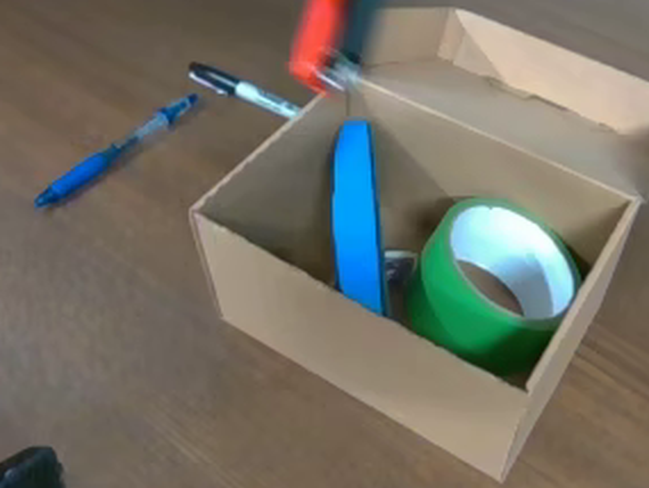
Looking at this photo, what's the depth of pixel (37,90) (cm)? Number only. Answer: 61.2
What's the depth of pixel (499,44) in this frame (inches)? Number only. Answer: 20.3
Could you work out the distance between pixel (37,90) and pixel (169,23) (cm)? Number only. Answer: 12.3
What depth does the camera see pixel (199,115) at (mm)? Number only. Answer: 583
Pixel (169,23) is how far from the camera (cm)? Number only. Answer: 65.8
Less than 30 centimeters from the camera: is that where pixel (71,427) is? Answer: No.
